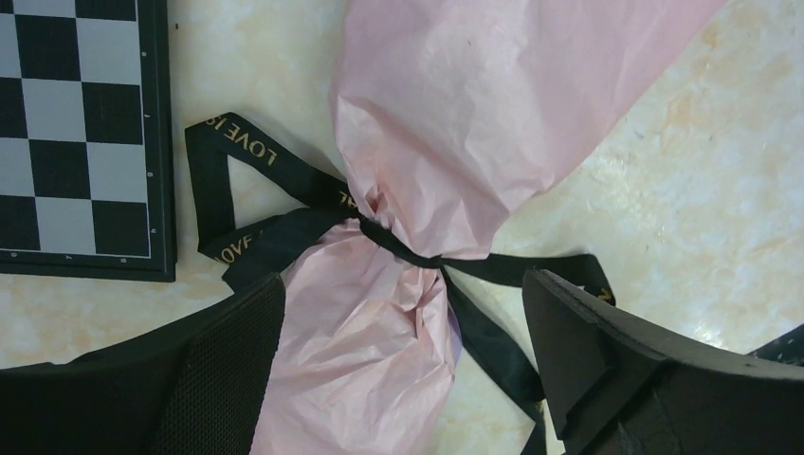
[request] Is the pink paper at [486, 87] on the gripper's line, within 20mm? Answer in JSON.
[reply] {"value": false}
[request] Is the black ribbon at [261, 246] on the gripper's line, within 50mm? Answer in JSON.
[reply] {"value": false}
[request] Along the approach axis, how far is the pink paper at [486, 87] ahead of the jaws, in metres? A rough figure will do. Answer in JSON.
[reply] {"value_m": 0.07}
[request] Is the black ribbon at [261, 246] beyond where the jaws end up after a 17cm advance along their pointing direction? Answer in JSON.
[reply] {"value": false}
